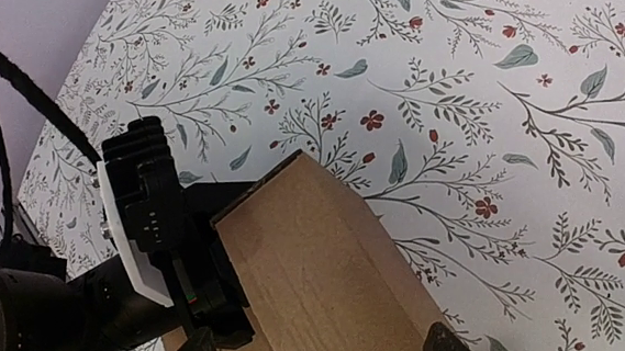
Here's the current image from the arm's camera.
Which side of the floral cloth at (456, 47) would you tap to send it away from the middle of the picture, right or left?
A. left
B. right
A. left
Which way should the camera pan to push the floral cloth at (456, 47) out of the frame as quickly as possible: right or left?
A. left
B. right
A. left
